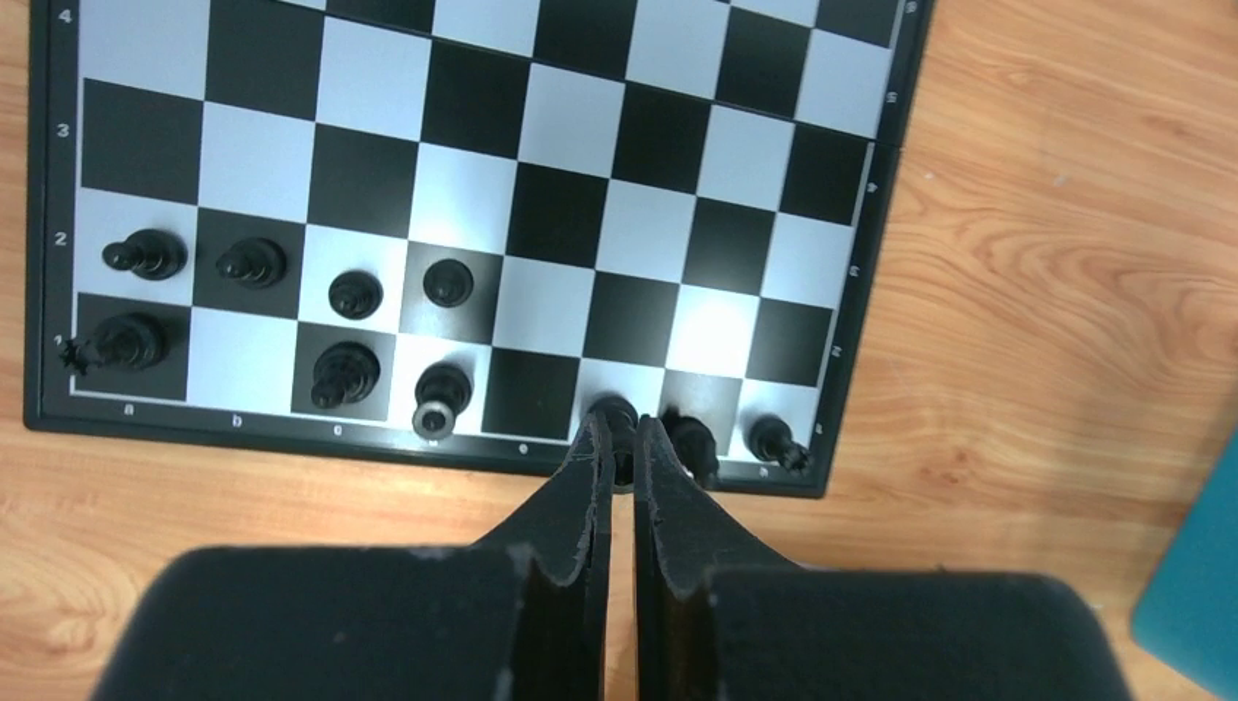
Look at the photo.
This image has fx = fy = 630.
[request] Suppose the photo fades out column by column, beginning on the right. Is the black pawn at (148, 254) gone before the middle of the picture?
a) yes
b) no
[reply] b
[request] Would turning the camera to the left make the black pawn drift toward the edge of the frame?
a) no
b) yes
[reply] a
